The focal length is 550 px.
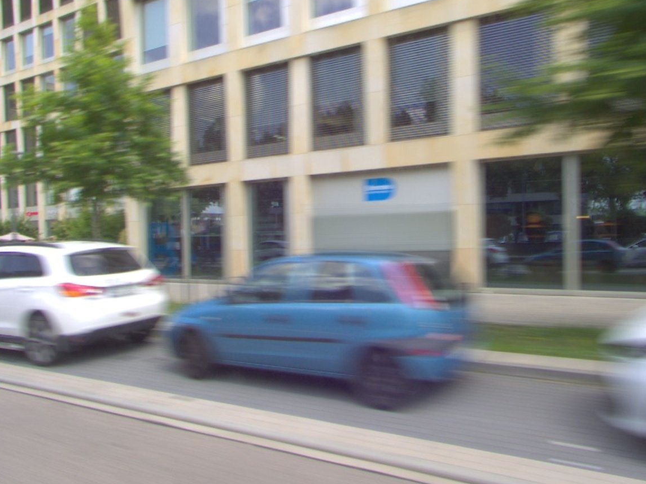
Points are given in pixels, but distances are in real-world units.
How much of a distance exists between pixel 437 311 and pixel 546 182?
196ft

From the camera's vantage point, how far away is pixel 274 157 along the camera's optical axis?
18614 millimetres

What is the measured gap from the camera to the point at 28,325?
7719mm

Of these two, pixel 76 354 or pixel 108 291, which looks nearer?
pixel 108 291

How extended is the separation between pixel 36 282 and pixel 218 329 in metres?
3.00

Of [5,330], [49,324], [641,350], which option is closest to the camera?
[641,350]

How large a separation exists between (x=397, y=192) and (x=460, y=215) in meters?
2.21

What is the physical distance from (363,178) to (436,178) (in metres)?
2.38

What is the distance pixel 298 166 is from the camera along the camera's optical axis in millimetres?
18120

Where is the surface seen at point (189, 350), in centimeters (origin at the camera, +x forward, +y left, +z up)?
(643, 155, -121)

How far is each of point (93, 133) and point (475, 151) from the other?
32.6 feet

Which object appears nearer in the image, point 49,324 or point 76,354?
point 49,324

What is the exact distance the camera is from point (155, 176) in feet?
45.3

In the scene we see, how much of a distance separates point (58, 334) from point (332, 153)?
453 inches

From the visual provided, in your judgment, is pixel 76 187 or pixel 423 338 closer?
pixel 423 338

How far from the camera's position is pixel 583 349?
797 cm

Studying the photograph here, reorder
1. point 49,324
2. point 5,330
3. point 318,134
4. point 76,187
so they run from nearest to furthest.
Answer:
point 49,324 → point 5,330 → point 76,187 → point 318,134

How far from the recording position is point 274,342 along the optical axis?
5.68 meters

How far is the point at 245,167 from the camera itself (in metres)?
19.3

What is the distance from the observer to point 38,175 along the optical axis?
13.8 metres

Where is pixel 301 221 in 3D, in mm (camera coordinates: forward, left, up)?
(18122, 688, 635)

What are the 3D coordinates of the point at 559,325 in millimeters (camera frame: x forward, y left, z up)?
(9893, -4251, -1446)

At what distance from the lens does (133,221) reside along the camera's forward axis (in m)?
22.6
